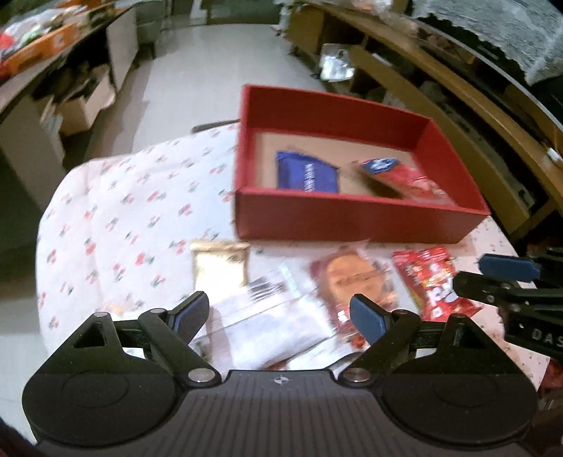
### Give the 3D distance separating the red-and-blue packet at pixel (405, 178) and the round cookie packet at pixel (355, 281). Report lengths in inches. Format: JSON
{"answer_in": 5.3}

### how far between point (332, 299) and the gold packet at pixel (220, 262)
Report lengths in inches. Format: JSON
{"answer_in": 4.0}

### Which sits closer to the camera, the round cookie packet at pixel (355, 281) or the red-and-blue packet at pixel (405, 178), in this frame? Format: JSON
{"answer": "round cookie packet"}

### the depth at the blue packet at pixel (305, 174)? Report lengths in inches. Format: JSON
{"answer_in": 11.3}

### Determine the distance from the red box at pixel (351, 217) to point (400, 257). Report lengths in inches. Format: JSON
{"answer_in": 3.3}

### What's the distance to the red candy bag at pixel (433, 281) from the camera position? Report lengths in inches. Format: JSON
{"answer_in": 9.2}

